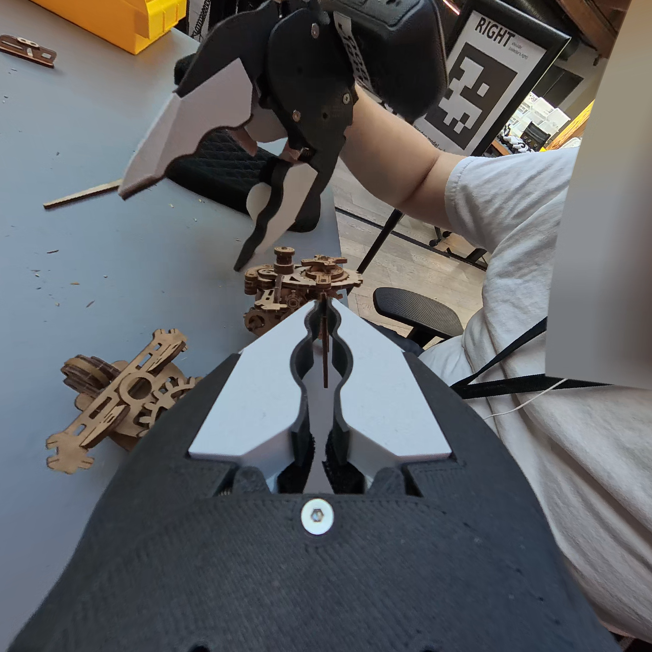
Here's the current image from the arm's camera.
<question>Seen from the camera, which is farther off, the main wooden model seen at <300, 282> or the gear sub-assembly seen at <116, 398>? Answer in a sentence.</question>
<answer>It would be the main wooden model.</answer>
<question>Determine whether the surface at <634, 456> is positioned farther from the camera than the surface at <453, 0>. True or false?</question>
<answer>False.</answer>
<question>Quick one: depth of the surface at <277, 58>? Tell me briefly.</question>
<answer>Looks like 15.7 cm.</answer>
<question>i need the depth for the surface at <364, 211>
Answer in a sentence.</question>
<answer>The depth is 219.1 cm.</answer>
